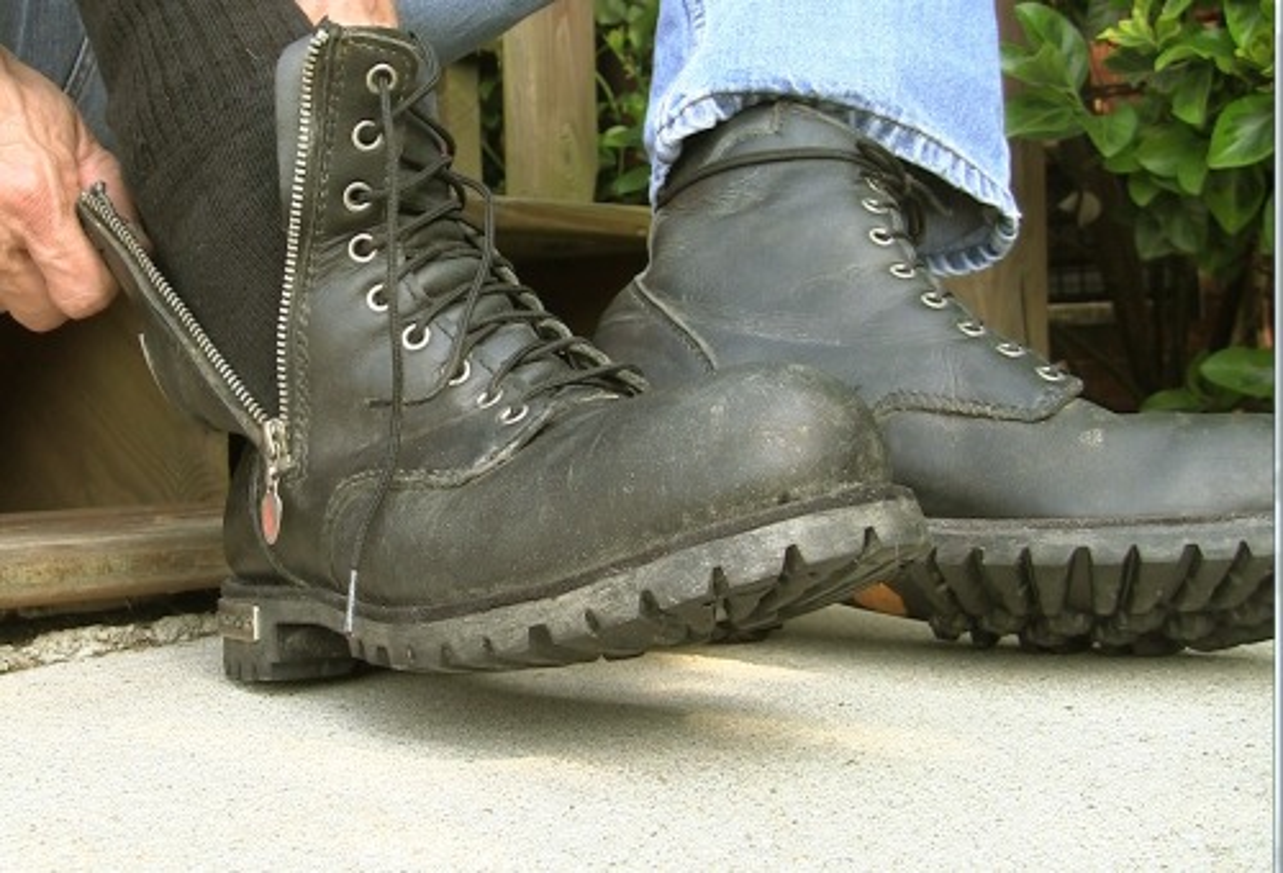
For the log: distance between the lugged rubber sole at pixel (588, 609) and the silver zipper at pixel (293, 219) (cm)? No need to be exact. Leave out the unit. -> 23
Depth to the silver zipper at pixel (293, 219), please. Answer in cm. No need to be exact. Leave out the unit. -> 105
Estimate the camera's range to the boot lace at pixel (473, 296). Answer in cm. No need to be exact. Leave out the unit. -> 105
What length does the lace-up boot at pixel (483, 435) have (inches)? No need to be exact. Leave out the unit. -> 14
